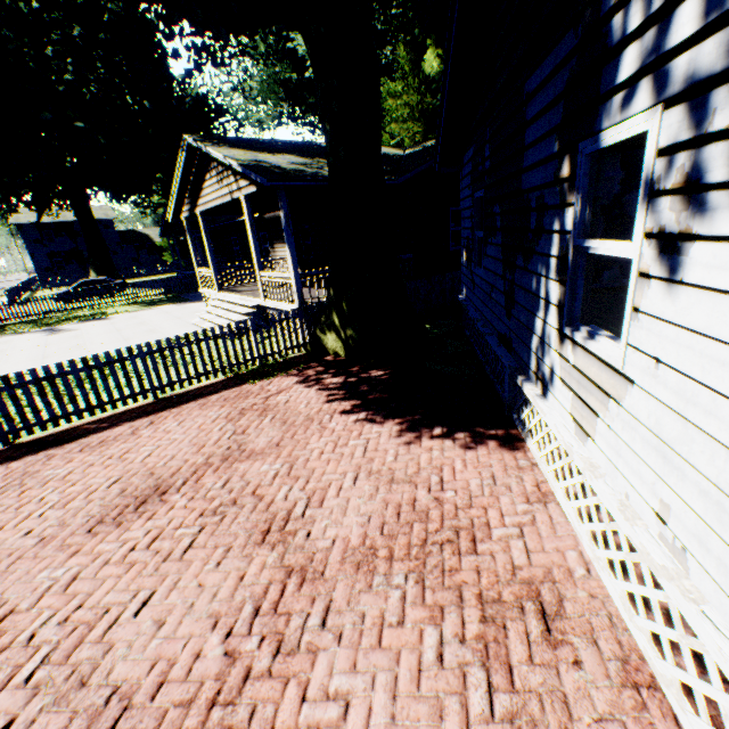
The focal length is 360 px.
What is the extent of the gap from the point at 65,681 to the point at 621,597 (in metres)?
4.46

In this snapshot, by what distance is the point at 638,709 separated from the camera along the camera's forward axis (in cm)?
235

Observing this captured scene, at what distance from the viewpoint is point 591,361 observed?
302cm

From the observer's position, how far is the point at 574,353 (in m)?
3.33

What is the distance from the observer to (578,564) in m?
3.35

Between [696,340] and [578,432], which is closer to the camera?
[696,340]

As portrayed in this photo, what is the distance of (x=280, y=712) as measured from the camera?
253 cm

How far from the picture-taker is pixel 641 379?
2.36 metres

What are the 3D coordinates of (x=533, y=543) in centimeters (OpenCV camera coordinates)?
(167, 177, 360)

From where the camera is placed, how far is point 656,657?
2.51 metres

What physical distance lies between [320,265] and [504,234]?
46.0ft

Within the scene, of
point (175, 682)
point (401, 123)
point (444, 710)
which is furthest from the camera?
point (401, 123)

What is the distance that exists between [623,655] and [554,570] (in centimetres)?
74

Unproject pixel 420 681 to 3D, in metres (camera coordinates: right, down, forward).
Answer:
(0.40, 2.27, 2.61)

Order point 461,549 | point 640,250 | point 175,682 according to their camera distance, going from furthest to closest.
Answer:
point 461,549
point 175,682
point 640,250

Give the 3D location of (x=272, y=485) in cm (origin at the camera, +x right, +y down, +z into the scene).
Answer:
(-122, 162, 486)

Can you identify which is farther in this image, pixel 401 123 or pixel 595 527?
pixel 401 123

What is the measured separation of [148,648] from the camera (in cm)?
302

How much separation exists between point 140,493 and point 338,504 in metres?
2.81

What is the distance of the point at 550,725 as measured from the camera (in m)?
2.32

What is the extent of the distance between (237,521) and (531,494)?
3455 millimetres

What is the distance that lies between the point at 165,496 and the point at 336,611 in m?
3.00

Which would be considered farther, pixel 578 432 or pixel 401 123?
pixel 401 123
